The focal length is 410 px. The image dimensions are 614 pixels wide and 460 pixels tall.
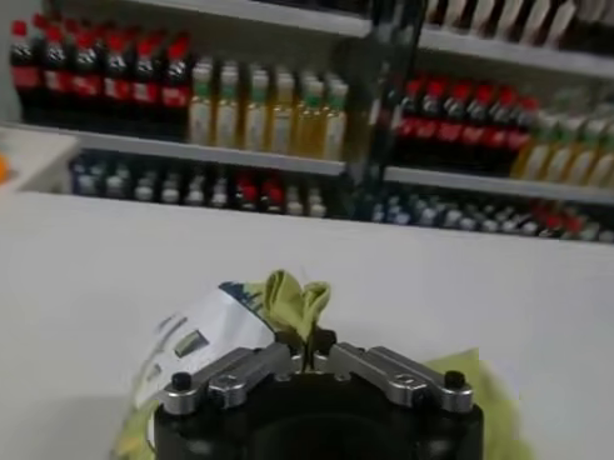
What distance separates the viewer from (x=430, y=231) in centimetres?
69.5

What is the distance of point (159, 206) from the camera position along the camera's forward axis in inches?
23.74

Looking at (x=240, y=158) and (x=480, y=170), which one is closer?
(x=240, y=158)

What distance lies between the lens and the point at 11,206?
0.534 metres

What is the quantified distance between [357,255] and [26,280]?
1.329ft

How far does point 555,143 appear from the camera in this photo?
1.257m

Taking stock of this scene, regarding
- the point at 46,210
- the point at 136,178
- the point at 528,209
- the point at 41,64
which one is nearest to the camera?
the point at 46,210

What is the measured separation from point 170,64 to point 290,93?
308 mm

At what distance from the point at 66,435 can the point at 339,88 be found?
39.45 inches

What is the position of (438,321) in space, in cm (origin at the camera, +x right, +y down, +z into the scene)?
(15.2, 10.7, 48.9)

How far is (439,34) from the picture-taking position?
1.036 meters

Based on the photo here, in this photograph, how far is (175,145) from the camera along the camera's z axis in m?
1.054

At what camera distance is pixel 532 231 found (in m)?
1.362

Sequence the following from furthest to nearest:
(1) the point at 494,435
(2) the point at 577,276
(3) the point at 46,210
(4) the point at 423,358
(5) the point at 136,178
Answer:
(5) the point at 136,178, (2) the point at 577,276, (3) the point at 46,210, (4) the point at 423,358, (1) the point at 494,435

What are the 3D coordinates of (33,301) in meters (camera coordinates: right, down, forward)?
(-0.274, 0.072, 0.392)

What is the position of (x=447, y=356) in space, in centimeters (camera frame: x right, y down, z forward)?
(13.2, 12.0, 39.6)

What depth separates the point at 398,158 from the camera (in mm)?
1202

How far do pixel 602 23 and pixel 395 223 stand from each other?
74.0 cm

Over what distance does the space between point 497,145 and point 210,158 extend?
2.681 ft

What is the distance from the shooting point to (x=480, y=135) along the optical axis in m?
1.207

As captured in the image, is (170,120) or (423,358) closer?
(423,358)

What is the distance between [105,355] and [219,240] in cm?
23.3

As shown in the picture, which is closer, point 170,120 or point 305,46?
point 170,120
